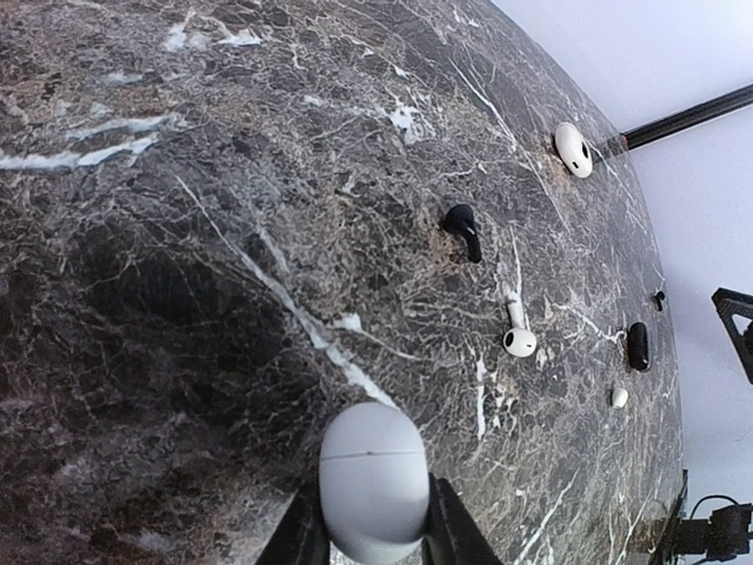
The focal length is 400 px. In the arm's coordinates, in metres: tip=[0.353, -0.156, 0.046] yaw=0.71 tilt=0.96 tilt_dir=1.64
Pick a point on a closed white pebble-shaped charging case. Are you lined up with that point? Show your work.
Closed white pebble-shaped charging case: at (374, 477)
Where the gripper would land, going straight down: (376, 498)
Gap right in the image ~ -0.006 m
Gap up in the image ~ 0.007 m
Image right, in the arm's axes = (cos(yaw), sin(yaw)) = (cos(0.71), sin(0.71)) = (0.758, 0.652)
Image up, in the arm's axes = (-sin(yaw), cos(yaw)) = (-0.652, 0.758)
Move = gap right * image right + gap up * image up = -0.006 * (0.758, 0.652) + 0.007 * (-0.652, 0.758) = (-0.009, 0.001) m
Goal = tip + move = (0.353, -0.156) + (-0.009, 0.001) = (0.344, -0.155) m
Distance to move = sqrt((-0.009)**2 + 0.001**2) = 0.009 m
Lined up (within 0.02 m)? 0.009 < 0.02, so yes
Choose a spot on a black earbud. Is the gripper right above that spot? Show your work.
Black earbud: at (464, 227)
Where the gripper would land, going straight down: (376, 498)
Gap right in the image ~ 0.076 m
Gap up in the image ~ 0.104 m
Image right, in the arm's axes = (cos(yaw), sin(yaw)) = (cos(0.71), sin(0.71)) = (0.758, 0.652)
Image up, in the arm's axes = (-sin(yaw), cos(yaw)) = (-0.652, 0.758)
Move = gap right * image right + gap up * image up = 0.076 * (0.758, 0.652) + 0.104 * (-0.652, 0.758) = (-0.010, 0.128) m
Goal = tip + move = (0.353, -0.156) + (-0.010, 0.128) = (0.343, -0.028) m
Distance to move = sqrt((-0.010)**2 + 0.128**2) = 0.128 m
Lined up (within 0.02 m)? 0.128 >= 0.02, so no
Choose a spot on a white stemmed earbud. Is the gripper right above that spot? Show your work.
White stemmed earbud: at (518, 336)
Where the gripper would land, going straight down: (376, 498)
Gap right in the image ~ 0.119 m
Gap up in the image ~ 0.057 m
Image right, in the arm's axes = (cos(yaw), sin(yaw)) = (cos(0.71), sin(0.71)) = (0.758, 0.652)
Image up, in the arm's axes = (-sin(yaw), cos(yaw)) = (-0.652, 0.758)
Move = gap right * image right + gap up * image up = 0.119 * (0.758, 0.652) + 0.057 * (-0.652, 0.758) = (0.053, 0.121) m
Goal = tip + move = (0.353, -0.156) + (0.053, 0.121) = (0.406, -0.035) m
Distance to move = sqrt(0.053**2 + 0.121**2) = 0.132 m
Lined up (within 0.02 m)? 0.132 >= 0.02, so no
